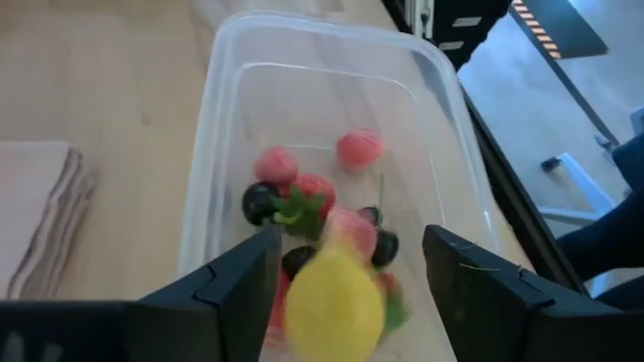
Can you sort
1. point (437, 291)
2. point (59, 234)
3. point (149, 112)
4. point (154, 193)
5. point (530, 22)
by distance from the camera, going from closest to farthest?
point (437, 291), point (59, 234), point (154, 193), point (149, 112), point (530, 22)

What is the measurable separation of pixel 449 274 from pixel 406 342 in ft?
0.40

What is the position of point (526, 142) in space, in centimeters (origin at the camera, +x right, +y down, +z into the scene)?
(94.1, -19.7, 150.7)

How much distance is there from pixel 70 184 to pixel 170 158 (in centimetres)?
5.3

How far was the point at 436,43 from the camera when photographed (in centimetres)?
48.7

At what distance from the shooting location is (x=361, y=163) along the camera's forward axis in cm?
22.1

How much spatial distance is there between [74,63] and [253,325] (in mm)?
238

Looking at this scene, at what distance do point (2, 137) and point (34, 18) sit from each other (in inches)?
3.91

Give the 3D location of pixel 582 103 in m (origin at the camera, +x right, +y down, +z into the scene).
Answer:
(1.389, -0.440, 1.740)

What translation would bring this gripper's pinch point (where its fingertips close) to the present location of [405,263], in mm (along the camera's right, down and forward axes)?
(41, 32, 99)

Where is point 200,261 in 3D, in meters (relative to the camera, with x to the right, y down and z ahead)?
(-0.042, 0.026, 0.111)

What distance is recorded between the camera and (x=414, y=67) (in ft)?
0.63

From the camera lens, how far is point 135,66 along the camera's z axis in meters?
0.23

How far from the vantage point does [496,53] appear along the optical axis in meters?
1.78

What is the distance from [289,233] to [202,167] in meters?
0.08

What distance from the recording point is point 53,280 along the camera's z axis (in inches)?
6.31

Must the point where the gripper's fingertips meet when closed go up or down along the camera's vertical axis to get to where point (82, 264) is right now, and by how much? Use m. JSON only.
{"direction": "down", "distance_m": 0.023}

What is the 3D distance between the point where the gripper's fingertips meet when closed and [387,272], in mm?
105

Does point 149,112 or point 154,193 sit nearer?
point 154,193

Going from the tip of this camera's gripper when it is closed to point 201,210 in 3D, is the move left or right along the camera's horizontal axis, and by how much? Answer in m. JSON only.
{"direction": "left", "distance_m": 0.054}

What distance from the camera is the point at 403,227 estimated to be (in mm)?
220

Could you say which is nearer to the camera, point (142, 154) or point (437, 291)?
point (437, 291)

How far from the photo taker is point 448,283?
3.47 inches

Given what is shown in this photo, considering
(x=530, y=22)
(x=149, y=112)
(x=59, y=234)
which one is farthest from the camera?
(x=530, y=22)

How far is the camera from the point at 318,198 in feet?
0.62

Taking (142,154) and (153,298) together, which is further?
(142,154)

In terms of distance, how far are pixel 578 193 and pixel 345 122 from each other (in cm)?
161.1
